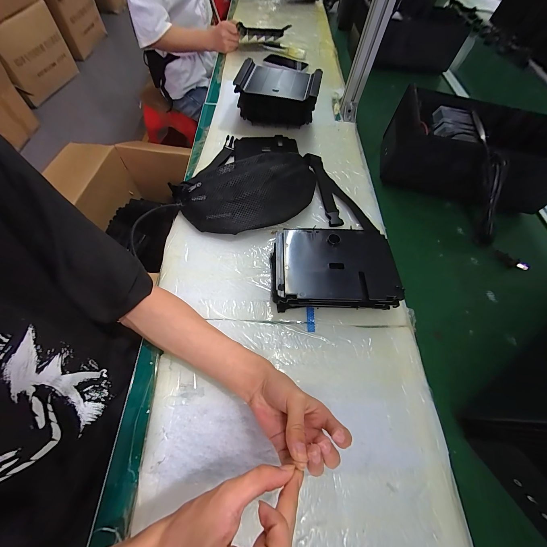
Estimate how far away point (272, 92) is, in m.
0.538
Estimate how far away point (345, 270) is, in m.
0.362
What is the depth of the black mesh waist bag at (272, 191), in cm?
46.6
